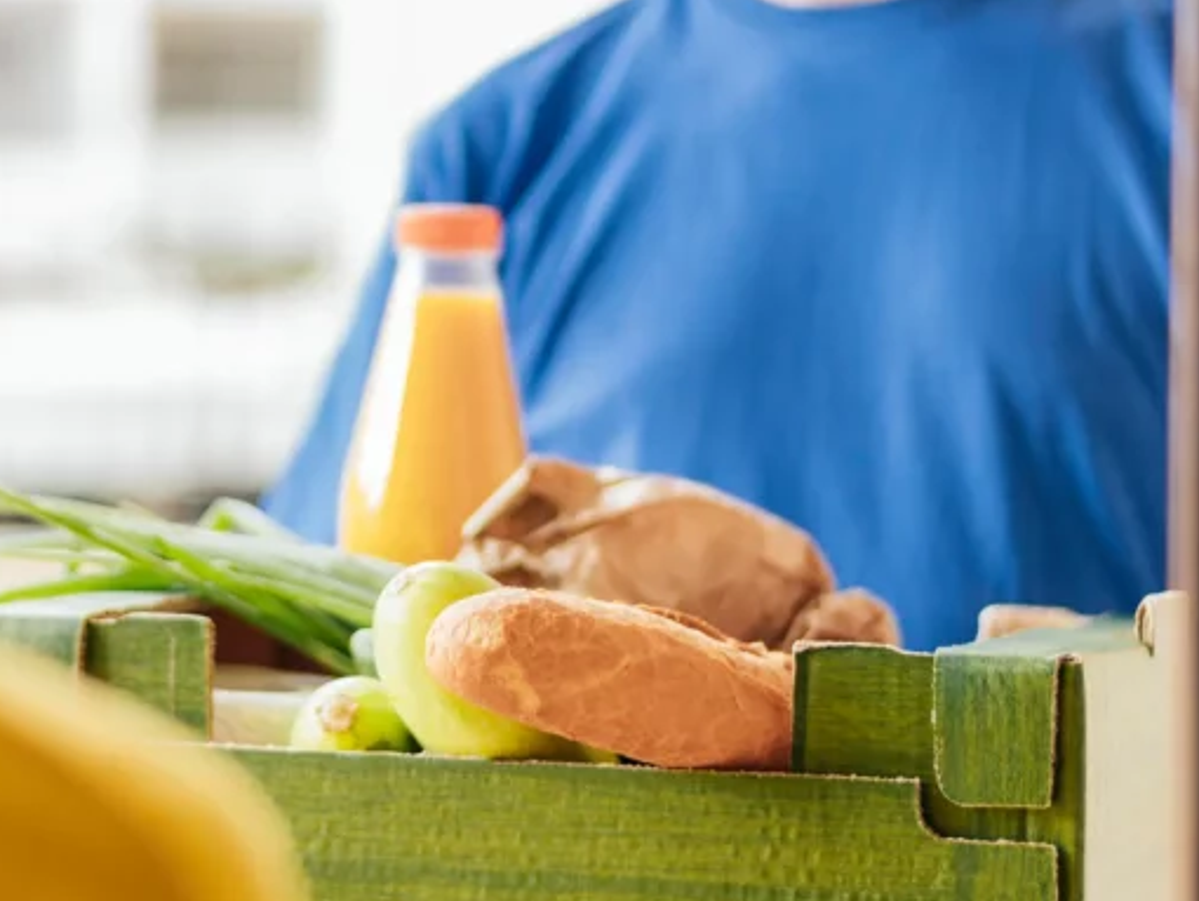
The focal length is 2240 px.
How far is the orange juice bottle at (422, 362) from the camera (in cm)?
93.1
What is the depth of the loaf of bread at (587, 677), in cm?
69.2
